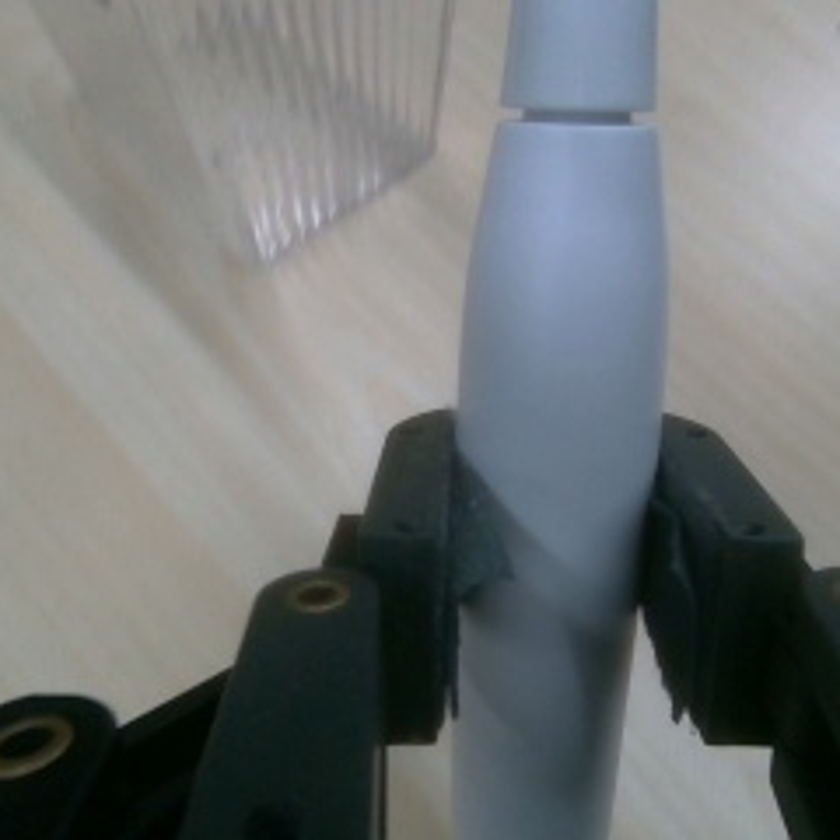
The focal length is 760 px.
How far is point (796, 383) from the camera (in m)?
0.235
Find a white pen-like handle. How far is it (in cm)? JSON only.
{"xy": [565, 288], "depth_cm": 7.8}
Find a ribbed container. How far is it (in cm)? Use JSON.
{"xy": [281, 89], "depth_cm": 18.1}
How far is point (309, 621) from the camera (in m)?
0.066
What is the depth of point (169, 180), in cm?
22.0
